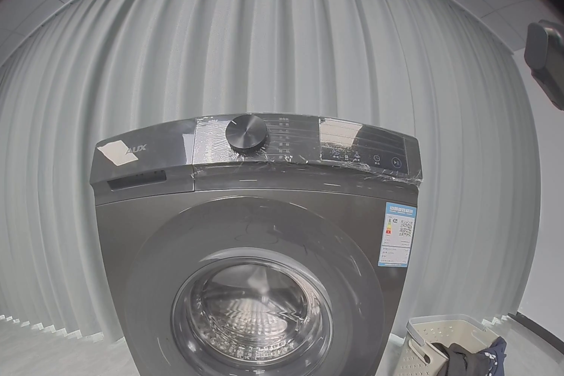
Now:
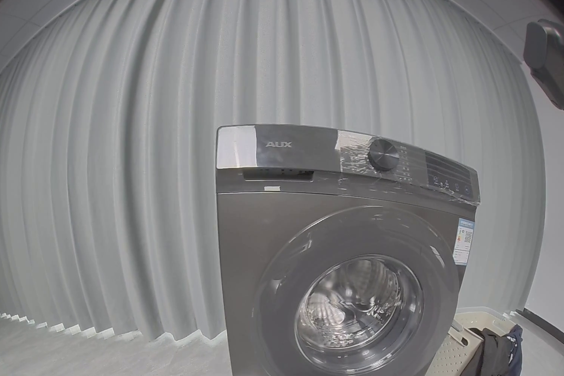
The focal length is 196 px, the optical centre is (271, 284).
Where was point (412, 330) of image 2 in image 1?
[326, 349]
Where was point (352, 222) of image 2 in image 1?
[202, 221]
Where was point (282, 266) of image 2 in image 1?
[141, 274]
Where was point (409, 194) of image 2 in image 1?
[292, 175]
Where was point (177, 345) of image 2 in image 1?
hidden
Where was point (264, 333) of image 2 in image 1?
[145, 341]
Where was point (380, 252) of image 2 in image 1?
[252, 253]
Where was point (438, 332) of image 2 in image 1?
[360, 354]
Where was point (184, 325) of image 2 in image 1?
hidden
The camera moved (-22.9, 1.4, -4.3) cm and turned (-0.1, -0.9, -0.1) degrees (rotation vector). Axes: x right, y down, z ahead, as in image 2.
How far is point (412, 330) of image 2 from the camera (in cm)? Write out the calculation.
In image 1: (326, 349)
Lens distortion: too large to triangulate
Depth by eye ≈ 40.3 cm
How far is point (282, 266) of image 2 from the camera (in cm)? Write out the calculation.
In image 1: (141, 274)
Lens distortion: too large to triangulate
Depth by eye ≈ 33.4 cm
